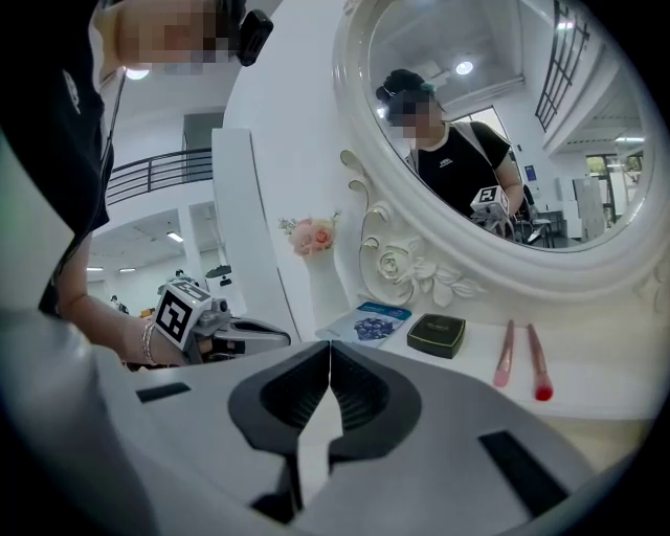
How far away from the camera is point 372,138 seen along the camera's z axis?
0.695 ft

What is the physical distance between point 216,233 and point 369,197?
4.806 meters

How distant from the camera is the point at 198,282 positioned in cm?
220.1

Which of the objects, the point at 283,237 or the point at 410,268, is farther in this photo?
the point at 283,237

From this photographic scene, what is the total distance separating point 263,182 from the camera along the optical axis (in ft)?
2.567

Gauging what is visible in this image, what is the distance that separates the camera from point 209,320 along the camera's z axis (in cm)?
17.7

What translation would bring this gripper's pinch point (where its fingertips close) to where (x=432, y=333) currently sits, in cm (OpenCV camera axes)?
(13.7, 3.6, 6.9)

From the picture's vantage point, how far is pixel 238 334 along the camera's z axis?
0.186m

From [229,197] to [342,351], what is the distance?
1003 mm

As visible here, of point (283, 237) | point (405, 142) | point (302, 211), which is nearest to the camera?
point (405, 142)

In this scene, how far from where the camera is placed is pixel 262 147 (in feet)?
2.253

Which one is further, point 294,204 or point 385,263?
point 294,204

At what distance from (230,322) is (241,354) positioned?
0.063 m

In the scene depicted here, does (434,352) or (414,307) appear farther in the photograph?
(414,307)

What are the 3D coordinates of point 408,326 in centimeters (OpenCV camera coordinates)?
(12.3, 9.9, 23.1)

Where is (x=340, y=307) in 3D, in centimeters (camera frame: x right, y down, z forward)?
(1.8, 9.7, 35.4)

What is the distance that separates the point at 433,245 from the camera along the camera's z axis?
200 millimetres

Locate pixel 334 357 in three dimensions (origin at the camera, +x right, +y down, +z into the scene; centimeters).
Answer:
(0.1, 6.3, 9.8)

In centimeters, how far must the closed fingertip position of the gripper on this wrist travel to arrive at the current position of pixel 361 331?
16.3

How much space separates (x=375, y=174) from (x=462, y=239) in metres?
0.162

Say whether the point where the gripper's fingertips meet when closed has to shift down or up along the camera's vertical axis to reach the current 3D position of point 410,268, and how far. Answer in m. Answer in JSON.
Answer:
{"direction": "up", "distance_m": 0.047}

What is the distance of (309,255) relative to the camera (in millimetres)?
336

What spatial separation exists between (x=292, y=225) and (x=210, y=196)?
336.2cm

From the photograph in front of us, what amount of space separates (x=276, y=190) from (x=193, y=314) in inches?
25.25

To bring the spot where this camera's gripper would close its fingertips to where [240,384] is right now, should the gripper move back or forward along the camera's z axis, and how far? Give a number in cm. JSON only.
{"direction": "back", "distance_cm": 5.9}

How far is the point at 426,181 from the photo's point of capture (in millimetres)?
201

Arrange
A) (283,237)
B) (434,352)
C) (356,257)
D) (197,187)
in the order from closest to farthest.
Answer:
(434,352), (356,257), (283,237), (197,187)
